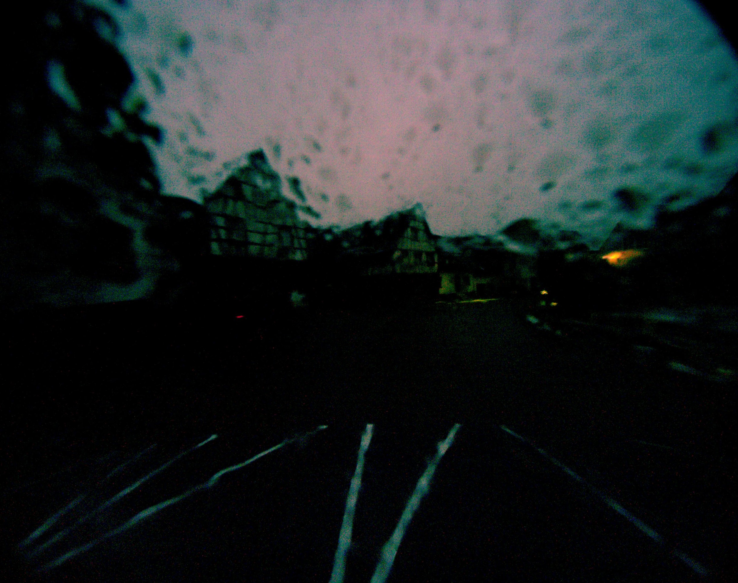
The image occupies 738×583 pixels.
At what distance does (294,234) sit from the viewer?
62.2 ft

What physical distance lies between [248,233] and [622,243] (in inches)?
1084

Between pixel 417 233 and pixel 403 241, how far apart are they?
228 centimetres

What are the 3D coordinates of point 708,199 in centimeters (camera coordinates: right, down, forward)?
(2904, -809, 2227)

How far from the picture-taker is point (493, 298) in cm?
3190

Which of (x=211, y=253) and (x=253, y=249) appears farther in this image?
(x=253, y=249)

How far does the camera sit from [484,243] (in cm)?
4793

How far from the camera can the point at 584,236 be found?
44449mm

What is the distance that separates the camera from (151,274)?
33.9 feet

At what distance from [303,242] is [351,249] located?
8.19 meters

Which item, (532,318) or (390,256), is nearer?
(532,318)

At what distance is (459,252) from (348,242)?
52.4 ft

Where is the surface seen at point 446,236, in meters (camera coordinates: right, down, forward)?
(11.42, -8.66, 38.94)

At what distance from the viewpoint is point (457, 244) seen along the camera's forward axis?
3857 centimetres

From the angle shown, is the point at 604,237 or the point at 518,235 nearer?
the point at 604,237

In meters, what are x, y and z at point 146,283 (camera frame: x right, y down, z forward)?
(-8.00, -0.40, 9.25)

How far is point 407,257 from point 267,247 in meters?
11.8

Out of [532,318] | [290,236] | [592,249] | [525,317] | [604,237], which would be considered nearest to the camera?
[532,318]

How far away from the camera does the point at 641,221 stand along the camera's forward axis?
61.1 ft

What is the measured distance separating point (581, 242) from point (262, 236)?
154 ft

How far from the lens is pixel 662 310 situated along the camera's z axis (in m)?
10.6

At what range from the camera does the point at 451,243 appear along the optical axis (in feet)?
124

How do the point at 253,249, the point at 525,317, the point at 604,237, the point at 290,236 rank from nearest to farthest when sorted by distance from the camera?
the point at 525,317 → the point at 253,249 → the point at 290,236 → the point at 604,237
